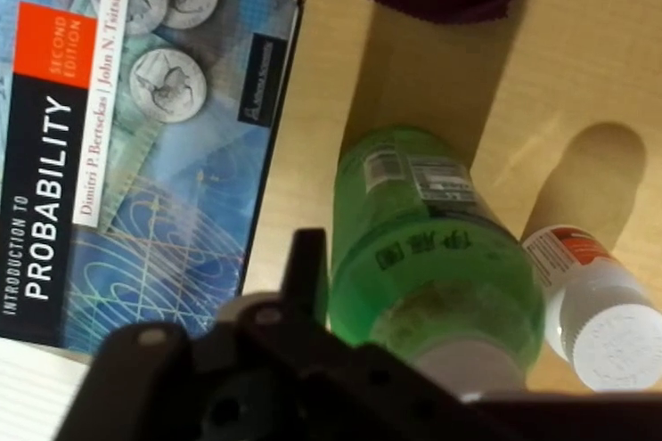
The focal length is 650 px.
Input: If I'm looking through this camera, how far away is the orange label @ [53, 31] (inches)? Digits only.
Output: 10.9
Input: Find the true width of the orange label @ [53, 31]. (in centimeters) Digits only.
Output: 3.2
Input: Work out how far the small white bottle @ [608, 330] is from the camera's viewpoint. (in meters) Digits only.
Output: 0.269
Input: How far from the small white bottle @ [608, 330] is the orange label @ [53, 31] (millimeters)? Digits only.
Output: 264
